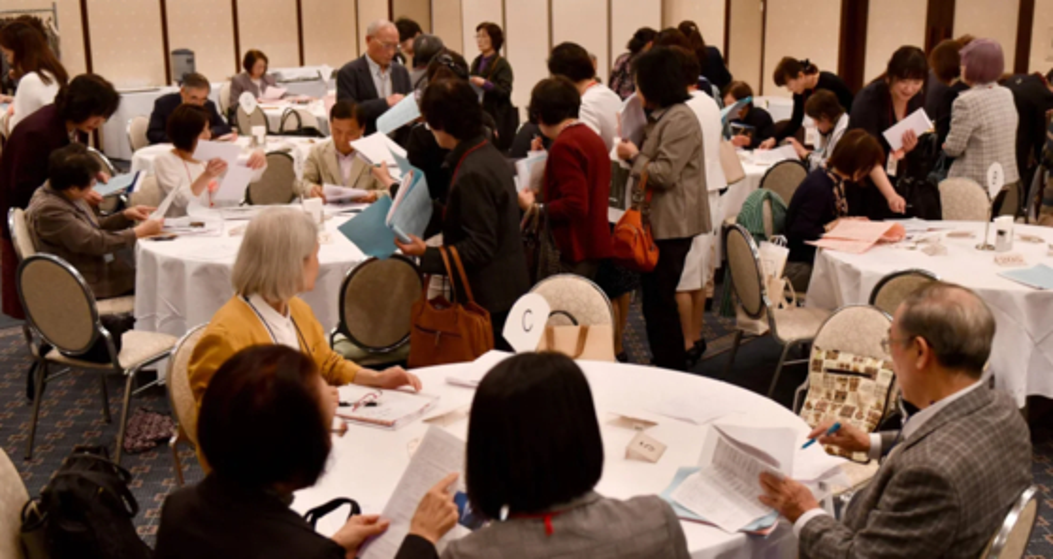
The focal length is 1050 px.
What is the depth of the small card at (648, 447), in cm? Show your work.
Edges: (629, 441), (659, 459)
Physical size ≈ 9.2 cm
Apparent size = √((659 − 629)² + (459 − 441)²) = 35 px
Distance from the camera = focal length × physical size / apparent size = 1050 × 9.2 / 35 = 276.0 cm
